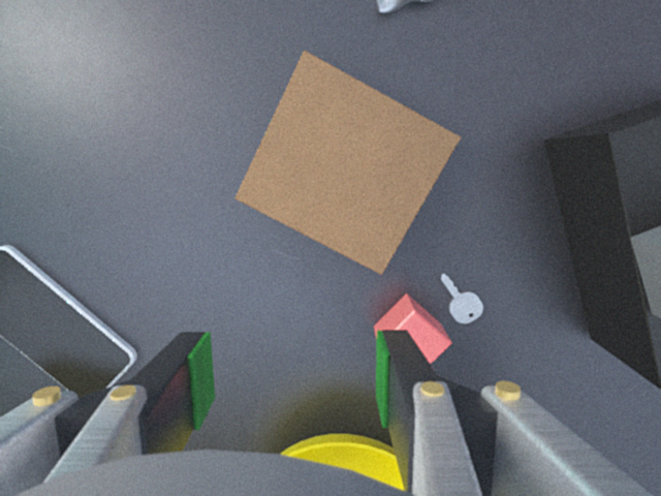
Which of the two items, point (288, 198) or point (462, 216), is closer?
point (288, 198)

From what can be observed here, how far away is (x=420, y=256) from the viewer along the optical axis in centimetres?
32.1

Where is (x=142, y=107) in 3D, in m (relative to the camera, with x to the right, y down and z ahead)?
(-0.143, -0.106, 0.303)

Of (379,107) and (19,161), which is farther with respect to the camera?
(19,161)

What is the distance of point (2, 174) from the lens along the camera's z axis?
0.317 m

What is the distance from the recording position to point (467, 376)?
0.342 meters

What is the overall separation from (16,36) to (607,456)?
589mm

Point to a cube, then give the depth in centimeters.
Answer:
(416, 327), 29.2 centimeters

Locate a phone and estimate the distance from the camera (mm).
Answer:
(57, 329), 335 mm

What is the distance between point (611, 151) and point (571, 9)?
0.124 m

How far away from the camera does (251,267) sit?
1.073ft

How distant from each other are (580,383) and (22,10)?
0.526m

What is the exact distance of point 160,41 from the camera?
0.293 meters

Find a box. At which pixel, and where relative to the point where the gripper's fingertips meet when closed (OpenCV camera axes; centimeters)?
[345, 163], offset (2.1, -9.4, 16.5)

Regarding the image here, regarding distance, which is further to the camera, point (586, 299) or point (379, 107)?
point (586, 299)

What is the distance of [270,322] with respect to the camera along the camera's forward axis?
0.337 metres

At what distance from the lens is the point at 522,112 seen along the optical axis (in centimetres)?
29.5

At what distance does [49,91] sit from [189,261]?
0.164 metres

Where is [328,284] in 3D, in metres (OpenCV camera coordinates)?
(-0.001, 0.030, 0.328)

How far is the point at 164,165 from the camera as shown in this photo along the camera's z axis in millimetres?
312

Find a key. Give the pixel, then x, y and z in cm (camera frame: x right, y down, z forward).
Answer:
(463, 303), at (10.8, 4.5, 32.5)
